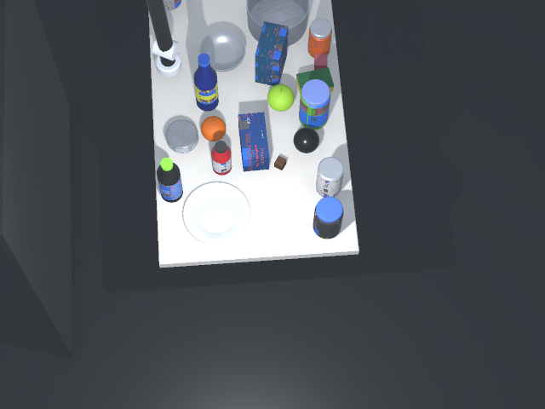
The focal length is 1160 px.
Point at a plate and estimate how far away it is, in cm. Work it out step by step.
Location: (216, 213)
Edge pixels: (187, 227), (245, 198)
Apparent size = √((245 − 187)² + (227 − 198)²) = 65 px
Physical size ≈ 16.9 cm
Depth = focal length × physical size / apparent size = 1160 × 16.9 / 65 = 301.6 cm
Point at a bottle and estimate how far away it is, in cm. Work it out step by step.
Location: (205, 84)
Edge pixels: (194, 83), (216, 81)
Apparent size = √((216 − 194)² + (83 − 81)²) = 22 px
Physical size ≈ 5.7 cm
Depth = focal length × physical size / apparent size = 1160 × 5.7 / 22 = 300.5 cm
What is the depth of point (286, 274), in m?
3.746
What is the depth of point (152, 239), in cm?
378.6
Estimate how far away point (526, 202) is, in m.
3.852
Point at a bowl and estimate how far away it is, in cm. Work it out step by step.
Location: (223, 49)
Edge pixels: (208, 35), (238, 65)
Apparent size = √((238 − 208)² + (65 − 35)²) = 42 px
Physical size ≈ 11.8 cm
Depth = focal length × physical size / apparent size = 1160 × 11.8 / 42 = 325.9 cm
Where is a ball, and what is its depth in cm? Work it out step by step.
Location: (306, 140)
Edge pixels: (293, 140), (318, 140)
Apparent size = 318 − 293 = 25 px
Physical size ≈ 6.6 cm
Depth = focal length × physical size / apparent size = 1160 × 6.6 / 25 = 306.2 cm
